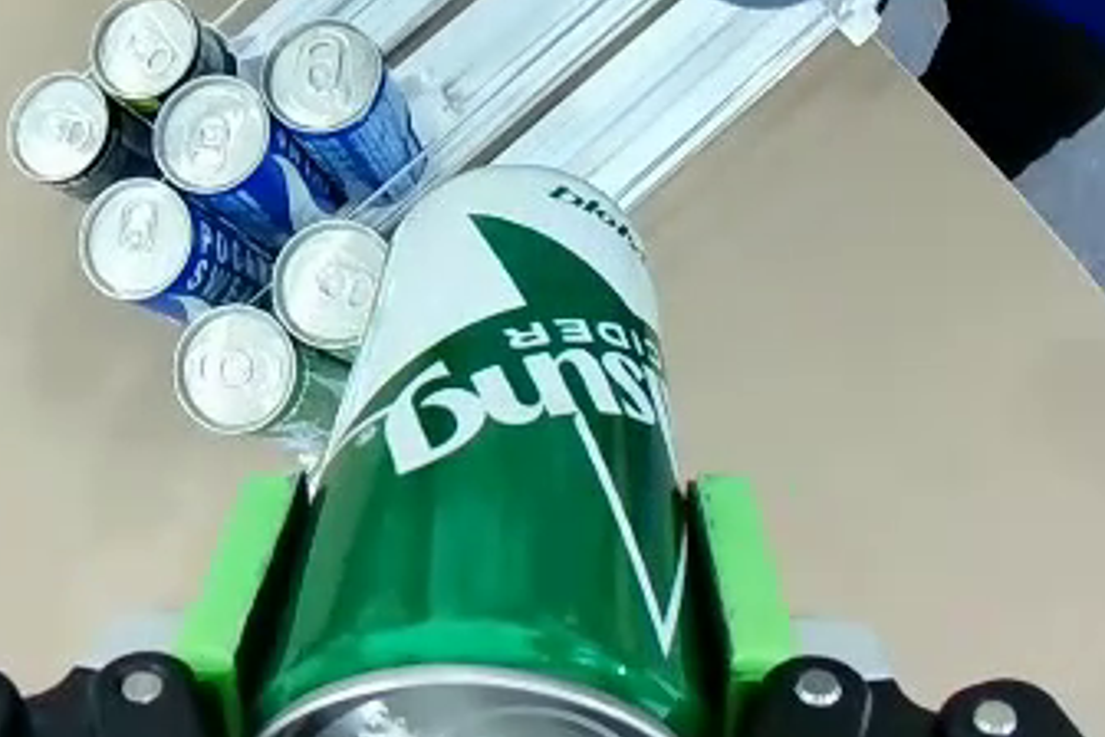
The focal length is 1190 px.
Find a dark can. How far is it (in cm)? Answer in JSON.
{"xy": [73, 139], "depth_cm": 51.4}
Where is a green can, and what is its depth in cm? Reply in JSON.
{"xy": [478, 705], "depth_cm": 9.5}
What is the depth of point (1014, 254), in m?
0.574
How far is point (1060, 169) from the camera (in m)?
1.466
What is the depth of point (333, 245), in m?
0.472
